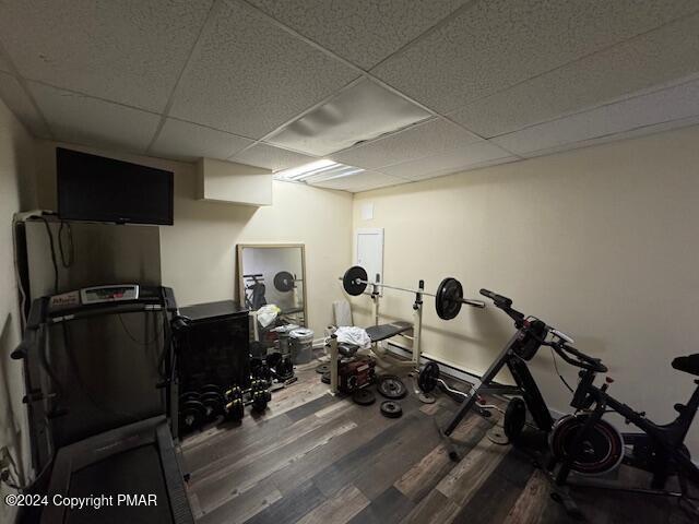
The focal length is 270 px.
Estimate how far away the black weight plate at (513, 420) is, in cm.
208.0
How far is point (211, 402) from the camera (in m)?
2.314
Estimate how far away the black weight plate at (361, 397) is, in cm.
270.1
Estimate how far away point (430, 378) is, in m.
2.697
